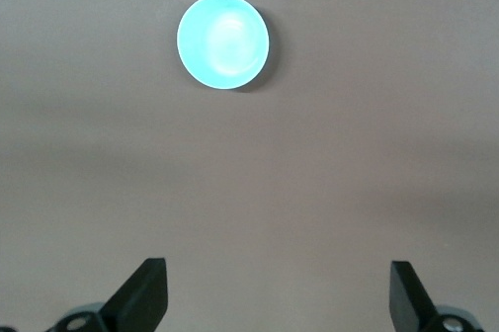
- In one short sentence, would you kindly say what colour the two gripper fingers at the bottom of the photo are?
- The gripper fingers are black.
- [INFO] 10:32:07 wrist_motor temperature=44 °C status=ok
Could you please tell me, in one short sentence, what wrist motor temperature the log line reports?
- The log line reports a wrist motor temperature of 44 °C.
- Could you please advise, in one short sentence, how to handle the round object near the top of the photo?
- Hold it gently by its rim and keep it level as you lift.
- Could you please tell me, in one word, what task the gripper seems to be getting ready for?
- Grasping
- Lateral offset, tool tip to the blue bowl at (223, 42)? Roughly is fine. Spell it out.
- four inches to the left
